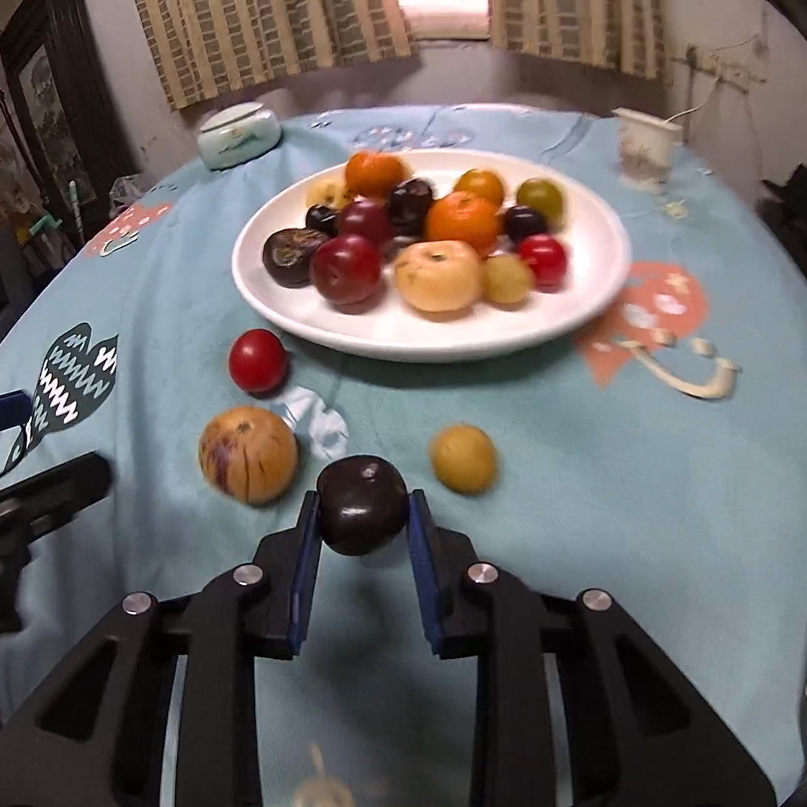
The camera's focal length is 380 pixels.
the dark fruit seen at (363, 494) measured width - 27 millimetres
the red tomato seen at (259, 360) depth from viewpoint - 183 millimetres
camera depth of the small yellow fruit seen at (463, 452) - 136 millimetres
